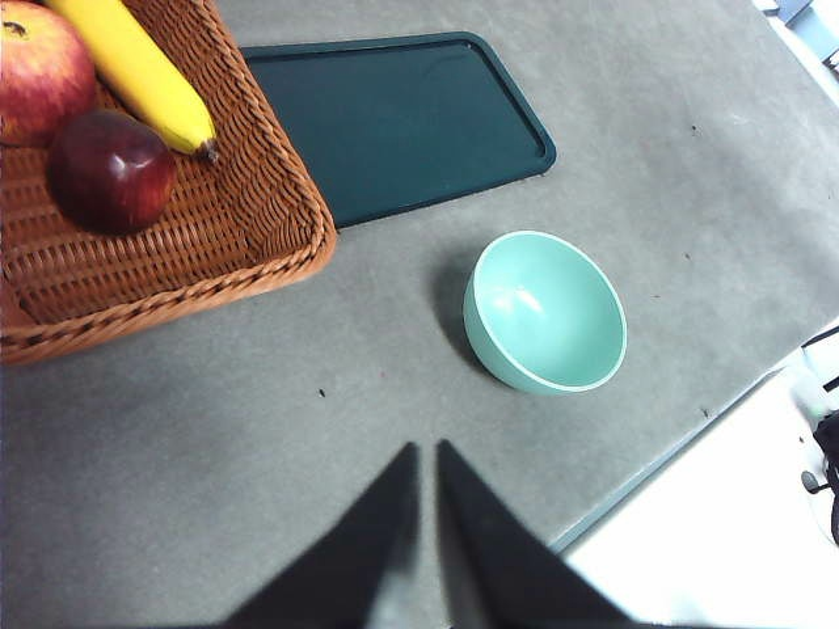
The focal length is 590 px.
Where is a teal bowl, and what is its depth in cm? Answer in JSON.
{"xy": [546, 311], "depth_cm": 46.1}
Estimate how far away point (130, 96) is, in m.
0.361
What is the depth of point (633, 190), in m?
0.589
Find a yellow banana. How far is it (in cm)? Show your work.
Location: (138, 67)
Edge pixels: (111, 88), (159, 48)
Size in the image = √((159 − 111)² + (88 − 48)²) = 62 px
Real size ≈ 3.8 cm
Depth = focal length × real size ÷ size in the image = 590 × 3.8 ÷ 62 = 36.2 cm
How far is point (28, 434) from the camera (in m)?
0.297
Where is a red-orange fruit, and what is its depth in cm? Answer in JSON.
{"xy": [41, 67], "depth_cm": 30.6}
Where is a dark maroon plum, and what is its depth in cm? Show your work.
Location: (112, 169)
Edge pixels: (82, 227), (135, 120)
Size in the image = √((135 − 82)² + (227 − 120)²) = 119 px
Real size ≈ 6.4 cm
Depth = focal length × real size ÷ size in the image = 590 × 6.4 ÷ 119 = 31.7 cm
